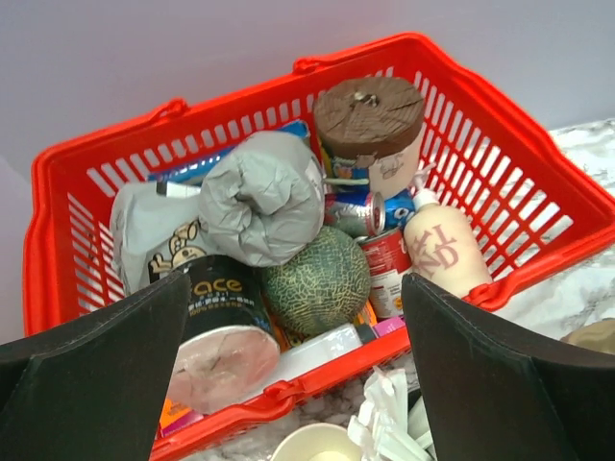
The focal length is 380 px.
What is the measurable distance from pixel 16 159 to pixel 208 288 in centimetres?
35.9

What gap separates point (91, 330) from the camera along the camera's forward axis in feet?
0.29

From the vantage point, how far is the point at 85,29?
14.70 inches

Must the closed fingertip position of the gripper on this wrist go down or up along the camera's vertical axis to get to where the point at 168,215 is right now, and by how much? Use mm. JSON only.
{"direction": "up", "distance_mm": 38}

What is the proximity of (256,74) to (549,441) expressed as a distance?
1.550 feet

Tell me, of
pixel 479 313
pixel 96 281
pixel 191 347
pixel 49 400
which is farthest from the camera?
pixel 96 281

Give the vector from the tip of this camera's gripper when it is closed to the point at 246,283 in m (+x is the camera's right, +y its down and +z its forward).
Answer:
(-0.053, 0.027, 0.203)

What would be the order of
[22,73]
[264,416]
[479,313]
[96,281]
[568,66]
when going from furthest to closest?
1. [568,66]
2. [22,73]
3. [96,281]
4. [264,416]
5. [479,313]

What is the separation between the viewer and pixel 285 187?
306 mm

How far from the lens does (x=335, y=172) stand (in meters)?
0.43

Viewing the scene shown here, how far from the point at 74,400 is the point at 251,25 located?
1.390 ft

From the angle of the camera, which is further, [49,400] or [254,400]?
[254,400]

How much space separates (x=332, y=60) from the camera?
1.370 feet

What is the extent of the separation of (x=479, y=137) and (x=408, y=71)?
0.409ft

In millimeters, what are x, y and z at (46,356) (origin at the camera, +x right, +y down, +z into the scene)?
(-49, 23, 70)

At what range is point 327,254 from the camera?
0.37 metres

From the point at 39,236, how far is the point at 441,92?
42.0 cm

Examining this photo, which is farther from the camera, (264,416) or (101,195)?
(101,195)

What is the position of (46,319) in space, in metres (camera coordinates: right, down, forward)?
(-0.191, 0.061, 0.270)

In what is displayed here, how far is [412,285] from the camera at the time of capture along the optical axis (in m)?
0.14

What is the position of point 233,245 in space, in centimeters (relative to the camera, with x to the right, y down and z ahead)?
(-6.7, 0.9, 33.3)

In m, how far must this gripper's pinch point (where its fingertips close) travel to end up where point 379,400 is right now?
0.16

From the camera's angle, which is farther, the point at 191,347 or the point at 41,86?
the point at 41,86

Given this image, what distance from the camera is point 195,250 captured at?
1.198 feet

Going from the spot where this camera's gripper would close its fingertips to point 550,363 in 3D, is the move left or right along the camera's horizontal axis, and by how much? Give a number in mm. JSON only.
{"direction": "right", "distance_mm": 45}

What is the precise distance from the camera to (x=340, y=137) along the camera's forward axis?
0.38m

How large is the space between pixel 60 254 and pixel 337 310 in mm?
252
